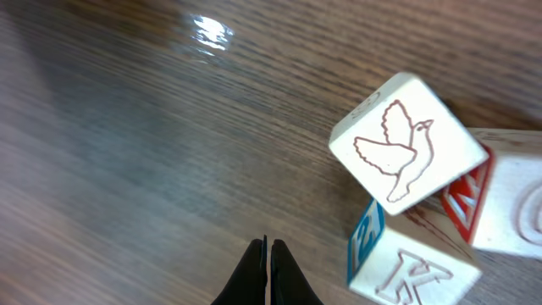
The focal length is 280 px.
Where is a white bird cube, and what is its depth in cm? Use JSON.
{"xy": [403, 145], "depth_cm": 7.4}
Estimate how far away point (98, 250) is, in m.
0.172
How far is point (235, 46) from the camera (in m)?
0.109
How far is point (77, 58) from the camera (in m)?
0.132
